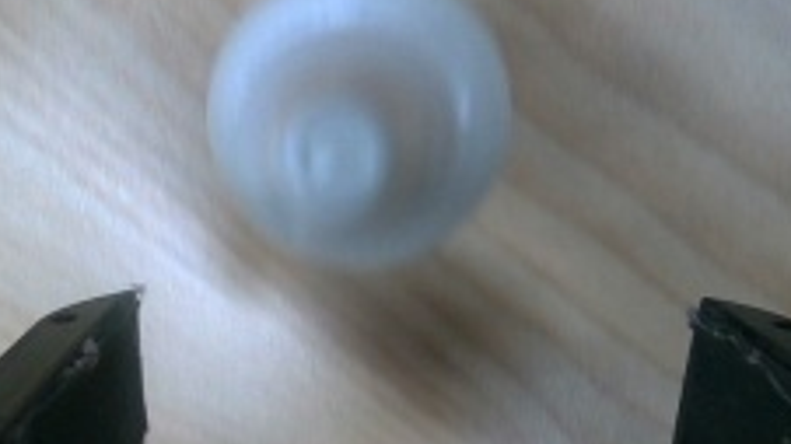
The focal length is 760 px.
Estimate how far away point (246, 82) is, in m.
0.123
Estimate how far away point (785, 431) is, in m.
0.080
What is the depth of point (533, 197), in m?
0.126
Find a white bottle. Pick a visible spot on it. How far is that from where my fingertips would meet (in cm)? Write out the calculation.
Where the fingertips would meet: pixel (395, 351), depth ~ 11.2 cm
White bottle: pixel (358, 103), depth ~ 12.4 cm
Forward = object depth - fingertip depth = 12.4 - 11.2 = 1.2 cm
Right of the fingertips ~ -0.5 cm
Down from the fingertips ~ -4.0 cm
Distance = sqrt(forward**2 + right**2 + down**2) = sqrt(1.2**2 + (-0.5)**2 + (-4.0)**2) = 4.2 cm
